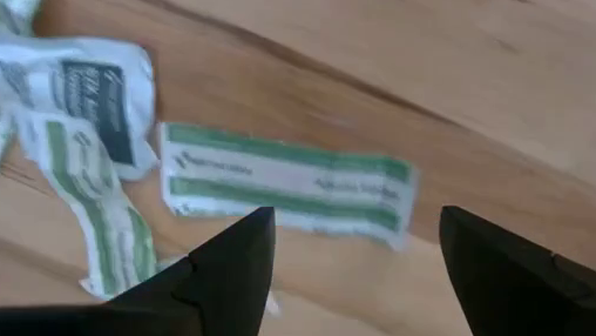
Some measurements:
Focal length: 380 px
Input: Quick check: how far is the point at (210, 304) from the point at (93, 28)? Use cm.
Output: 10.0 centimetres
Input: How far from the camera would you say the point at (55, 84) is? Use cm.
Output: 13.0 centimetres
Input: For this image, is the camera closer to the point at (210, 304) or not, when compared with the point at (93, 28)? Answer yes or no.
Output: yes
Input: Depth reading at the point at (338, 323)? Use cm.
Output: 16.6 centimetres
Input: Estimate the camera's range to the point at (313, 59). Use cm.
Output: 11.1 centimetres
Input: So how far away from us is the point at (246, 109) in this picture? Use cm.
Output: 12.4 centimetres
